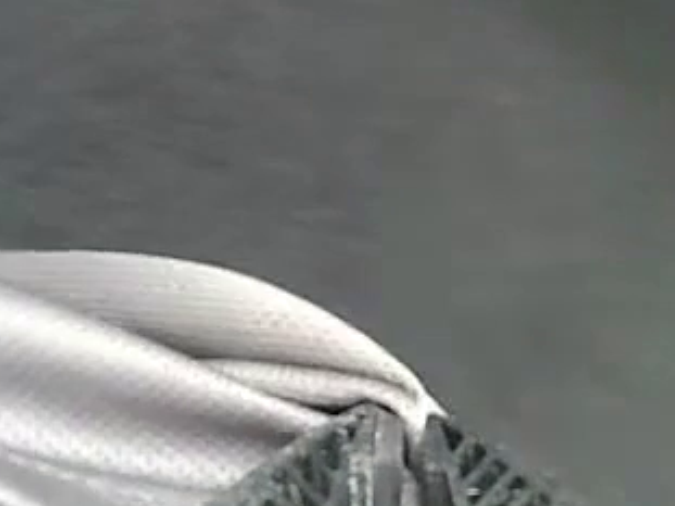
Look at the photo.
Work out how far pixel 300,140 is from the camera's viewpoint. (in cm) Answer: 22.8 centimetres
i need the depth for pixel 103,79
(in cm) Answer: 23.0 centimetres
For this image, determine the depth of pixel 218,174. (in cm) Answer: 22.7 centimetres
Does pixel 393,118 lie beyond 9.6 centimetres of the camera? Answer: Yes
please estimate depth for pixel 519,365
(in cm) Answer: 22.1 centimetres
